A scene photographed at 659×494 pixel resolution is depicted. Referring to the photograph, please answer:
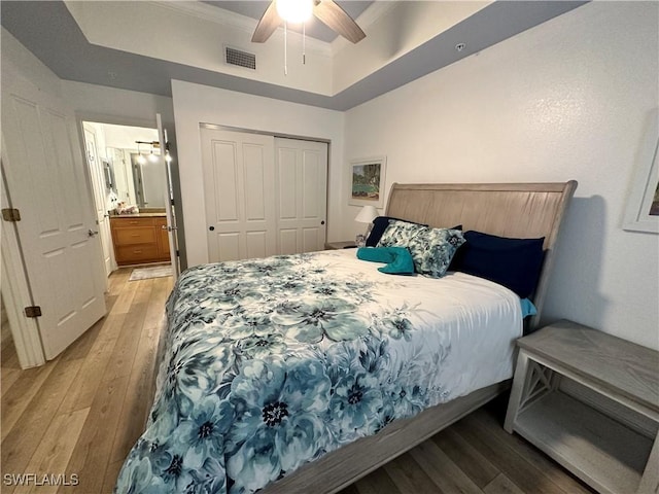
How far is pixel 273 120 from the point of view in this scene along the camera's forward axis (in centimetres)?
331

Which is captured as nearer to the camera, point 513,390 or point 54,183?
point 513,390

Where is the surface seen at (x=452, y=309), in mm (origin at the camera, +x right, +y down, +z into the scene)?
(629, 319, 1334)

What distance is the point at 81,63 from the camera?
2332mm

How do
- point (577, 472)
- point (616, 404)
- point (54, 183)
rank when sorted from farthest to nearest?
point (54, 183) → point (616, 404) → point (577, 472)

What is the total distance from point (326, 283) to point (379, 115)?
8.00 ft

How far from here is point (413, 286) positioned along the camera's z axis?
161 centimetres

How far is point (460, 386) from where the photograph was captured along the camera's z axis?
4.42 feet

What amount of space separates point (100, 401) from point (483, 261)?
2.72 metres

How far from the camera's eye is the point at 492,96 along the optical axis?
6.73 feet

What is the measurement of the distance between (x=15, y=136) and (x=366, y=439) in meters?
2.98

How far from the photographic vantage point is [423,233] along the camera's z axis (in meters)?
1.99

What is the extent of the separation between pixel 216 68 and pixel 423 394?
10.4 ft

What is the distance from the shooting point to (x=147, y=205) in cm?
534

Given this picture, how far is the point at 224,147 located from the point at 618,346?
12.2ft

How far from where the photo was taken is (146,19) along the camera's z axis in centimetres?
219

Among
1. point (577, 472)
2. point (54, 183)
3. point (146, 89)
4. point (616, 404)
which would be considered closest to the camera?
point (577, 472)

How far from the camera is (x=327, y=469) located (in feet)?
3.60

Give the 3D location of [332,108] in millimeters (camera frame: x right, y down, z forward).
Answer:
(36, -1923, 3623)

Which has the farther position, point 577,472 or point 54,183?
point 54,183

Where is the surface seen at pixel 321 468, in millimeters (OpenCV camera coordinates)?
(-32, 919, 1080)

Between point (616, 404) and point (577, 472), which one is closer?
point (577, 472)

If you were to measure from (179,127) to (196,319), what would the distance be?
2570mm
